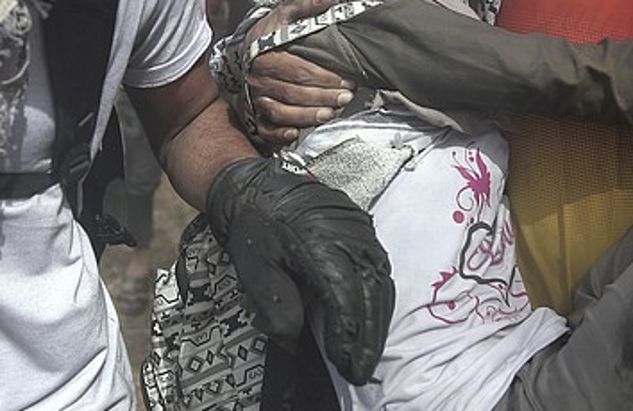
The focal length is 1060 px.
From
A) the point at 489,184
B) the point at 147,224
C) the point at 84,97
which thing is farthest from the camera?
the point at 147,224

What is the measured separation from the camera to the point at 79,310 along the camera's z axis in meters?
1.61

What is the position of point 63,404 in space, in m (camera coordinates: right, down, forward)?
(-0.37, 0.29, 1.61)

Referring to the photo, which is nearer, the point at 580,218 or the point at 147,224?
the point at 580,218

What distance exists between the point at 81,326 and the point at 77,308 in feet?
0.10

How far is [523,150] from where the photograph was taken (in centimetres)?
193

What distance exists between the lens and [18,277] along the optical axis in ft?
5.03

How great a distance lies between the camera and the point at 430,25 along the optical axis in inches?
69.4

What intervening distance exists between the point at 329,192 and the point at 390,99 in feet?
0.76

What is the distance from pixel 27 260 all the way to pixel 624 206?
1.04 metres

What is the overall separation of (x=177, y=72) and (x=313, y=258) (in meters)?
0.42

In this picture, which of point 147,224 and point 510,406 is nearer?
point 510,406

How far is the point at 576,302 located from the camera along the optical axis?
6.24 feet

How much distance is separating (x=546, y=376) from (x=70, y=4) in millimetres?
928

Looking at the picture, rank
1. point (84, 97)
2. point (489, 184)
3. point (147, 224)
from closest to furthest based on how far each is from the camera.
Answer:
point (84, 97) → point (489, 184) → point (147, 224)

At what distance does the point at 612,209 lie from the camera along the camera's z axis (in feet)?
6.26

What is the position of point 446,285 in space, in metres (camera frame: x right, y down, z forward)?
(0.22, 0.13, 1.76)

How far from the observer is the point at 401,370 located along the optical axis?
1.75 metres

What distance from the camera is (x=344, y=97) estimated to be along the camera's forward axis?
5.96ft

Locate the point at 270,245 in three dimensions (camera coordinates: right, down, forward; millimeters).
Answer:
(-68, 60, 1621)

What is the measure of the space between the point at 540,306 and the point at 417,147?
40cm

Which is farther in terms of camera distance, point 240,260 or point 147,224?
point 147,224

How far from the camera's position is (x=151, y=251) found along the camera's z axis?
16.4 ft
